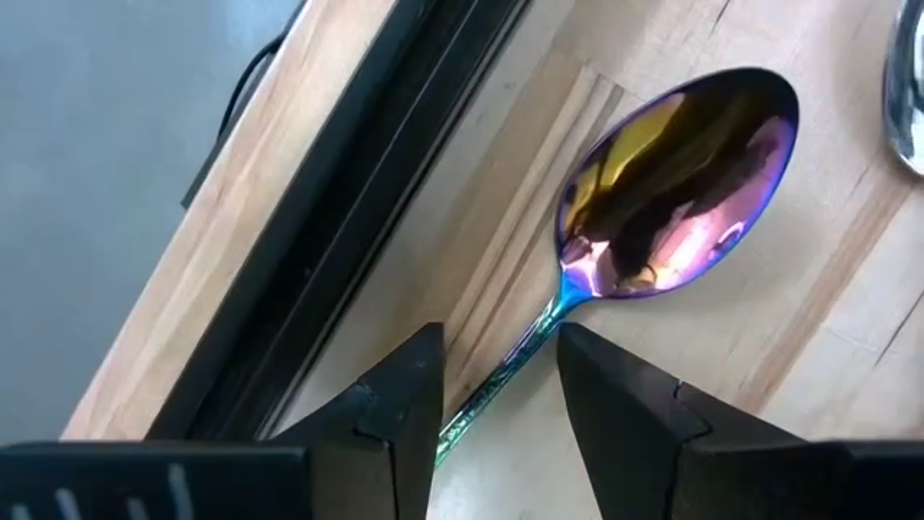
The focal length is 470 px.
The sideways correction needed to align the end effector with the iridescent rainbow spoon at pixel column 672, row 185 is 28 millimeters right.
